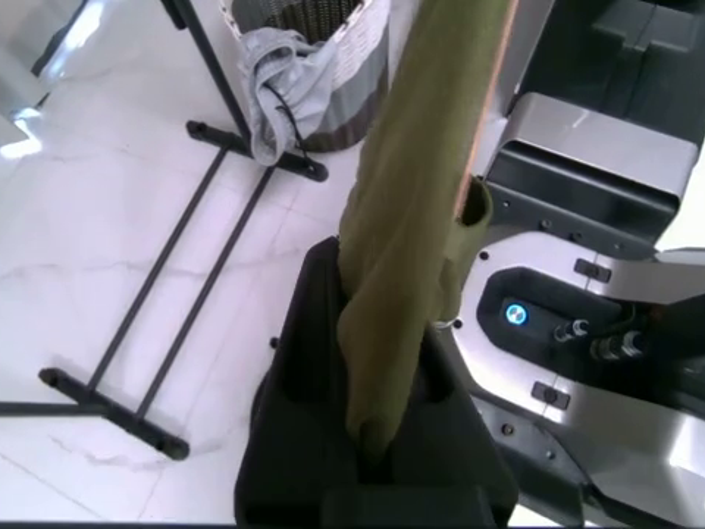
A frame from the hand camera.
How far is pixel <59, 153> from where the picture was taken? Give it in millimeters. approximately 1258 mm
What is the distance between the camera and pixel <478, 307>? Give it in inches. approximately 15.1 in
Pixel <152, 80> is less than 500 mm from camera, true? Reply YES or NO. NO
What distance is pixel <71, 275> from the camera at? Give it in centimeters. approximately 114.7 cm
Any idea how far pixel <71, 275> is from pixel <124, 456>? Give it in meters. approximately 0.475 m
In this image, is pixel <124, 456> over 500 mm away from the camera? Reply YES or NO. YES
